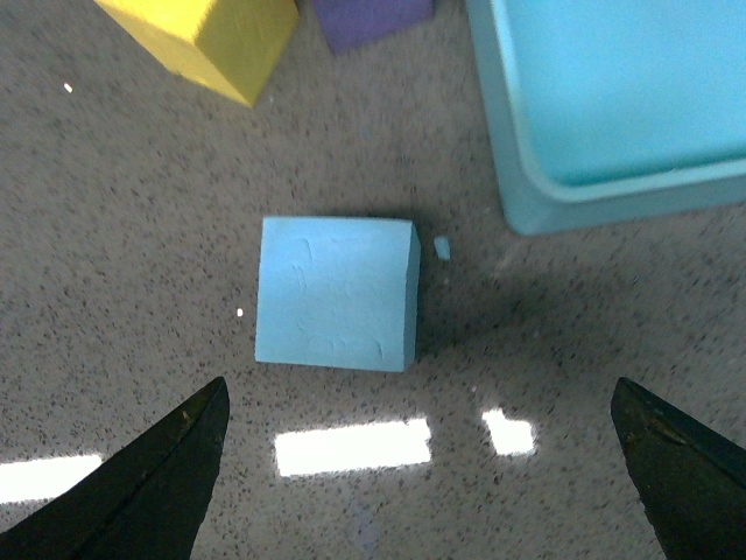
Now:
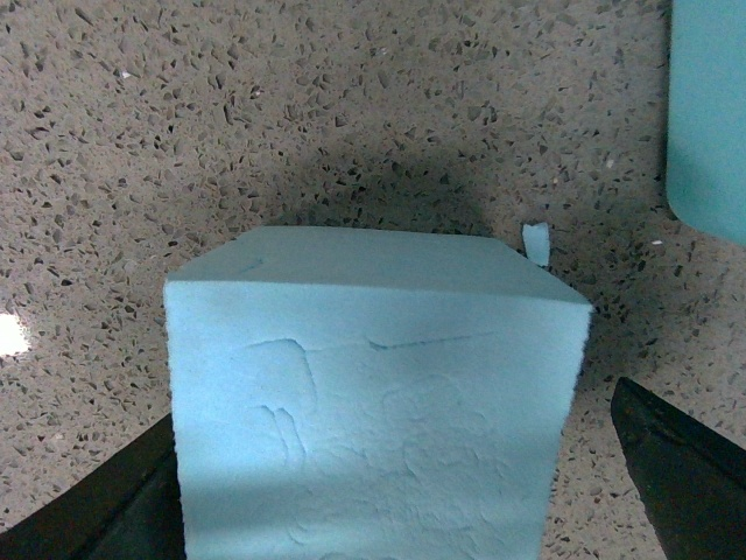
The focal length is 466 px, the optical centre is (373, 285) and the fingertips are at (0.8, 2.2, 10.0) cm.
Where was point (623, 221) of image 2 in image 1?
[487, 235]
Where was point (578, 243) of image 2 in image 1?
[465, 247]
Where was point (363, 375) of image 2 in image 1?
[329, 252]
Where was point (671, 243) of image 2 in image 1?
[515, 245]
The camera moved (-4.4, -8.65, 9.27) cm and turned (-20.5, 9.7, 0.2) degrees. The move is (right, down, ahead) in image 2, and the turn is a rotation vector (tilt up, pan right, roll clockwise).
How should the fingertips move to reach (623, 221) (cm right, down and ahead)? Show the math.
Match in image 1: (487, 235)
Lens distortion: small
Corrected for the turn = (487, 235) rotated by (20.5, -9.7, -0.2) degrees = (413, 55)
Shift in x = 413 - 623 = -210 px
Pixels from centre = 413 - 373 = 40 px
Depth = (focal length × move right - pixels from centre × move ahead) / shift = (466 × (-4.4) - 40 × 9.27) / (-210) = (-2050.4 - 370.8) / (-210) = -2421.2 / (-210) = 11.5 cm
Right of the camera = (x - centre x) × depth / focal length = (623 - 373) × 11.5 / 466 = 6.2 cm
Down from the camera = (y - centre y) × depth / focal length = (221 - 285) × 11.5 / 466 = -1.6 cm
Offset = (right, down, depth) - fingertips = (6.2, -1.6, 11.5) - (0.8, 2.2, 10.0) = (5.4, -3.8, 1.5) cm
Between the fingers? no
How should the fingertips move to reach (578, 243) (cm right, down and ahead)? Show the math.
Match in image 1: (465, 247)
Lens distortion: small
Corrected for the turn = (465, 247) rotated by (20.5, -9.7, -0.2) degrees = (389, 68)
Shift in x = 389 - 578 = -189 px
Pixels from centre = 389 - 373 = 16 px
Depth = (focal length × move right - pixels from centre × move ahead) / shift = (466 × (-4.4) - 16 × 9.27) / (-189) = (-2050.4 - 148.32) / (-189) = -2198.72 / (-189) = 11.6 cm
Right of the camera = (x - centre x) × depth / focal length = (578 - 373) × 11.6 / 466 = 5.1 cm
Down from the camera = (y - centre y) × depth / focal length = (243 - 285) × 11.6 / 466 = -1.0 cm
Offset = (right, down, depth) - fingertips = (5.1, -1.0, 11.6) - (0.8, 2.2, 10.0) = (4.3, -3.2, 1.6) cm
Between the fingers? no
